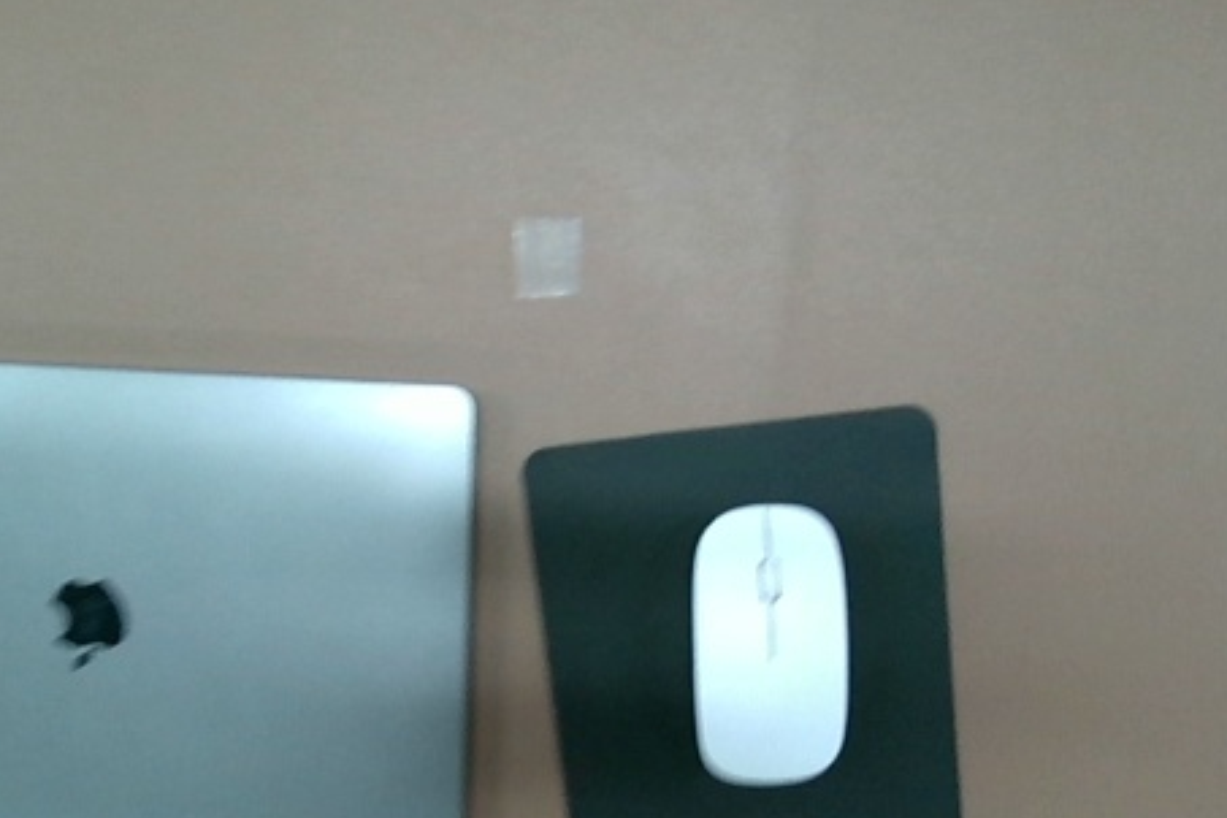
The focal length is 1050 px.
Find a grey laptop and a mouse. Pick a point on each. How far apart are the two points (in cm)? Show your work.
Grey laptop: pixel (136, 621), depth ~ 42.4 cm
Mouse: pixel (767, 562), depth ~ 41.1 cm
Offset in the image plane ~ 25.4 cm
Depth offset = 42.4 - 41.1 = 1.3 cm
Straight-line distance = sqrt(offset in the image plane**2 + depth offset**2) = sqrt(25.4**2 + 1.3**2) = 25.4 cm
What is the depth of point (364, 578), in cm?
41.7
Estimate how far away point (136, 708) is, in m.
0.430
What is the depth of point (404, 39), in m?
0.394
